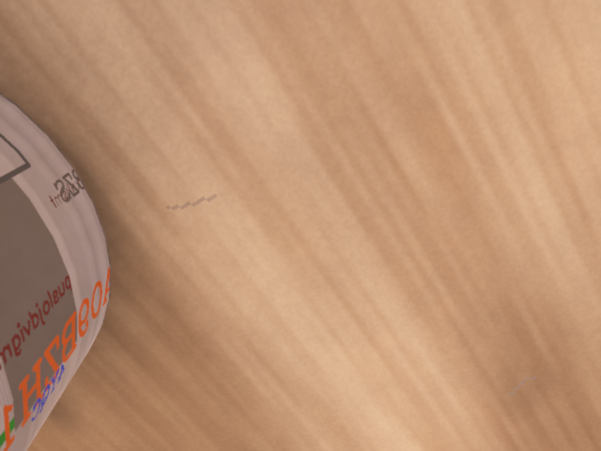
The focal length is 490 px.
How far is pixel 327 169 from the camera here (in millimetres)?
88

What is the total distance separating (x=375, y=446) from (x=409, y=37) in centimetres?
9.0

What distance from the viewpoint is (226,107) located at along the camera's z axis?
0.084 meters

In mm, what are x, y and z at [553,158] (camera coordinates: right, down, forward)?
(45, -12, 88)

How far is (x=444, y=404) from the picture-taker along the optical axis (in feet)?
0.361

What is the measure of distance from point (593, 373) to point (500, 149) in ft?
0.188

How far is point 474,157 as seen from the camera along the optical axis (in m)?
0.087

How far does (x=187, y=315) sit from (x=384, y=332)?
0.041m

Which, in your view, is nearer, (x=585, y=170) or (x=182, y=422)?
(x=585, y=170)

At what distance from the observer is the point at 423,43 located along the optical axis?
0.262 ft

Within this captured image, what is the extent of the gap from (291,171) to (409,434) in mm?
69

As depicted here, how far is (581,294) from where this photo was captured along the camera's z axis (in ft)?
0.324

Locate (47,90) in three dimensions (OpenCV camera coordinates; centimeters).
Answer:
(-4.3, -2.3, 8.3)

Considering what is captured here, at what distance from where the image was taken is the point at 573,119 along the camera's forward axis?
8.5 centimetres

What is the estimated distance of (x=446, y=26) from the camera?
0.079 m

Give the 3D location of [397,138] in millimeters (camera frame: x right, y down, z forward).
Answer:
(17, -15, 86)

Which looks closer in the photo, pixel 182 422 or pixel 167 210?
pixel 167 210

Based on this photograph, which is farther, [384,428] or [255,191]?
[384,428]

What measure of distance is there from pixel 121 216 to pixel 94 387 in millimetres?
42

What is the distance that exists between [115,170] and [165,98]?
0.017 m

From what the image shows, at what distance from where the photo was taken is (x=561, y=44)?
8.0 cm
